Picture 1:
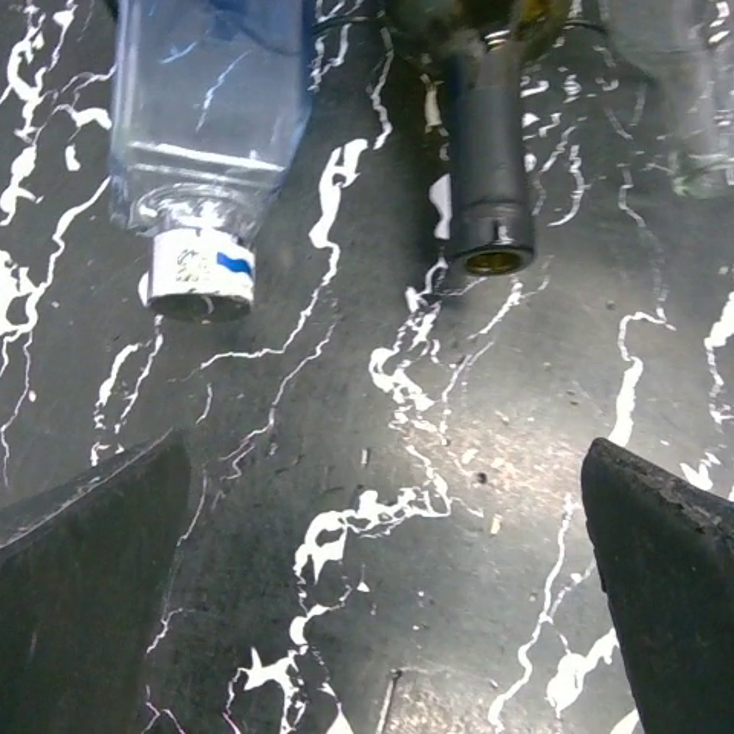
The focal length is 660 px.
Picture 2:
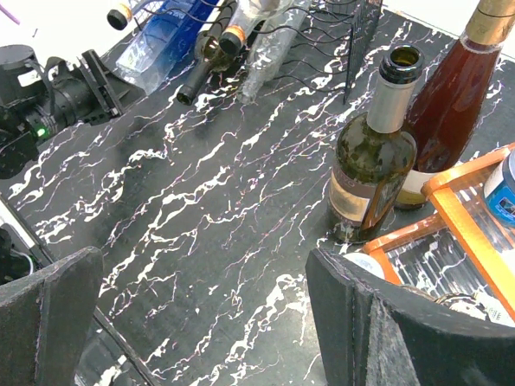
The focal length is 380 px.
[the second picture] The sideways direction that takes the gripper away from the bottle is left.
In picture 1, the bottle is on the left.
